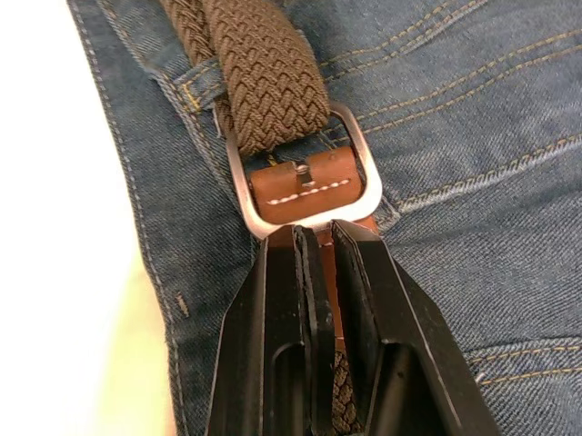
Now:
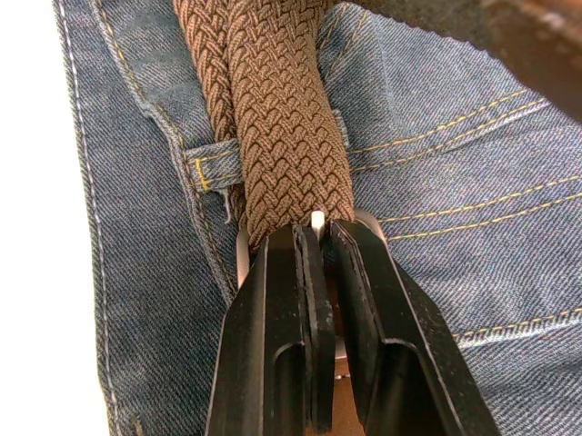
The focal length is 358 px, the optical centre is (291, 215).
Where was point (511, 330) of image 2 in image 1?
[470, 182]
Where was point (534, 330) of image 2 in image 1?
[489, 179]
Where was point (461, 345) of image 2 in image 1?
[428, 202]
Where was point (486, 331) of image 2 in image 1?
[449, 186]
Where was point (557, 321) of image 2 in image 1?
[508, 169]
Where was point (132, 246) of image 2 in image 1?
[155, 174]
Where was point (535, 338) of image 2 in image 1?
[491, 186]
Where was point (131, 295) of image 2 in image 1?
[160, 208]
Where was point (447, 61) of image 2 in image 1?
out of view
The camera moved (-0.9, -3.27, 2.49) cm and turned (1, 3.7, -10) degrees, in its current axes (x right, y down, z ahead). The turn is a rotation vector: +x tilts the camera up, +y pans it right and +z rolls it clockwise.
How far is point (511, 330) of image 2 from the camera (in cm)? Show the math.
Same point in image 1: (470, 182)
Lens distortion: small
With the camera's turn undone = (470, 182) rotated by (-1, -3.7, 10) degrees = (444, 218)
Parallax in y = 218 - 330 = -112 px
Pixels from centre = 218 - 215 = 3 px
Depth = (focal length * move down - pixels from centre * move ahead) / parallax = (358 * (-3.27) - 3 * 2.49) / (-112) = (-1170.66 - 7.47) / (-112) = -1178.13 / (-112) = 10.5 cm
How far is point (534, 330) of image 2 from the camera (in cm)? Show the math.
Same point in image 1: (489, 179)
Lens distortion: small
With the camera's turn undone = (489, 179) rotated by (-1, -3.7, 10) degrees = (462, 218)
Parallax in y = 218 - 330 = -112 px
Pixels from centre = 218 - 215 = 3 px
Depth = (focal length * move down - pixels from centre * move ahead) / parallax = (358 * (-3.27) - 3 * 2.49) / (-112) = (-1170.66 - 7.47) / (-112) = -1178.13 / (-112) = 10.5 cm
